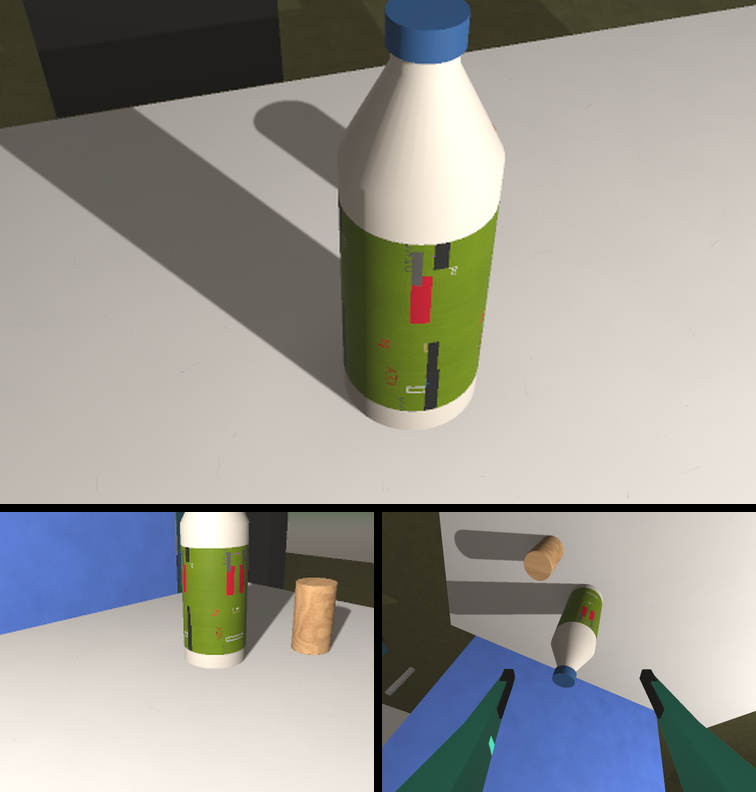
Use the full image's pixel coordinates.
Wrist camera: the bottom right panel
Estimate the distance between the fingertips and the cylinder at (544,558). 205 mm.
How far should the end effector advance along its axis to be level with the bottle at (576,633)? 133 mm.
